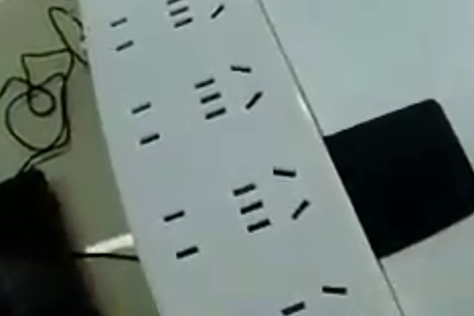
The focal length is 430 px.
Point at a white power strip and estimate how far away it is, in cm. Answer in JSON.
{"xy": [250, 238], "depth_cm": 13.3}
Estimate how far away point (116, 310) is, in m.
0.783
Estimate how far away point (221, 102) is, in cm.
14.9
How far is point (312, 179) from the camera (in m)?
0.141
